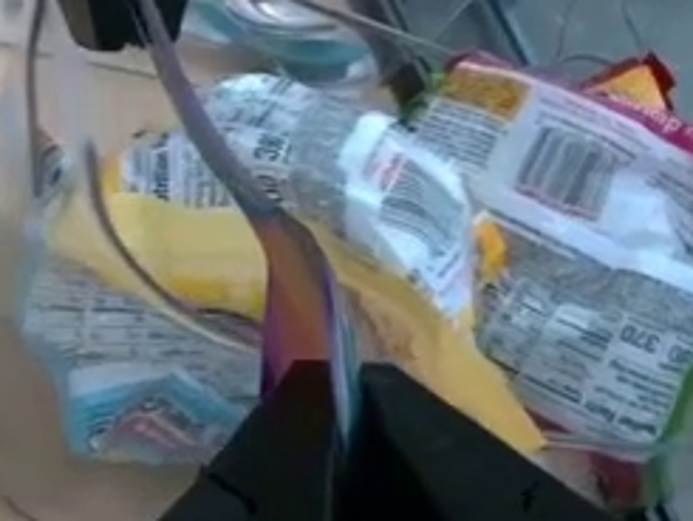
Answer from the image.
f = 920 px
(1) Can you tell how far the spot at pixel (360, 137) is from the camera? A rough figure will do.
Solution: around 26 centimetres
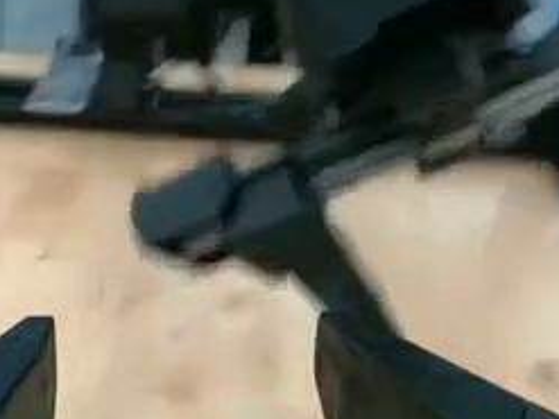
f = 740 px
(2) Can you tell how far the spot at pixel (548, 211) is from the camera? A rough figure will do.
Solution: around 60 centimetres
